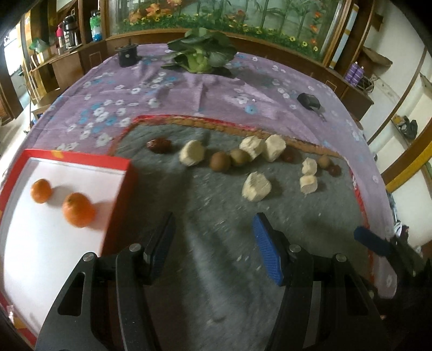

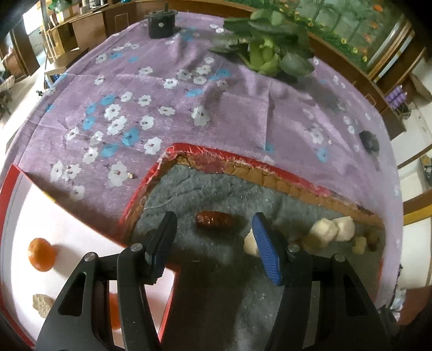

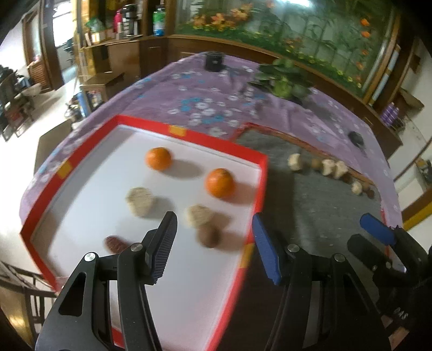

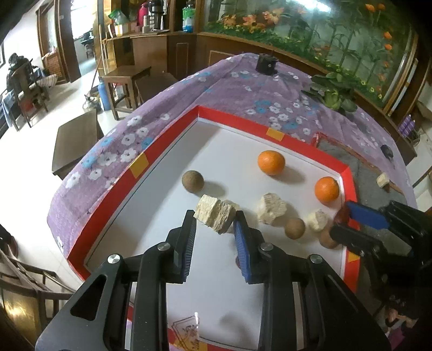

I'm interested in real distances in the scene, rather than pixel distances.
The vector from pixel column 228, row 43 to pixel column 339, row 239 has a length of 143.3 cm.
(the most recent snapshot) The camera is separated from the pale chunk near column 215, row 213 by 10.4 cm.
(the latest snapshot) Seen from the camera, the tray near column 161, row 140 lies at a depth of 18.9 cm.
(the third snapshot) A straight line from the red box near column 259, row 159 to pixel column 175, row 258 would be 16.2 cm long.
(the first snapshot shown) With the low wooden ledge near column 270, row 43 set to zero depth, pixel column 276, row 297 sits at -75.9 cm.
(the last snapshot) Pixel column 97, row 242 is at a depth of 12.1 cm.
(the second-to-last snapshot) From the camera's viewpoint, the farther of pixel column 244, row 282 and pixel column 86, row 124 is pixel column 86, row 124.
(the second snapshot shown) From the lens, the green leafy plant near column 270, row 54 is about 19.3 cm away.
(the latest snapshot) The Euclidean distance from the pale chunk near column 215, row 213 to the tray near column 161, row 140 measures 12.5 cm.
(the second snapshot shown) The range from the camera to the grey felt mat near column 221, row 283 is 12.0 cm.
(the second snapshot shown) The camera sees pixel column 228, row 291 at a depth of 11.8 cm.
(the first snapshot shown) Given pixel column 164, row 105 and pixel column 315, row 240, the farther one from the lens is pixel column 164, row 105.
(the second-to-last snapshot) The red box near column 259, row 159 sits 22.2 cm from the camera.
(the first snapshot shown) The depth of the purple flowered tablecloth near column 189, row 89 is 29.2 cm.
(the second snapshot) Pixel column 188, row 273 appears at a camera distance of 11.9 cm.
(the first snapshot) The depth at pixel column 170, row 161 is 19.3 cm.
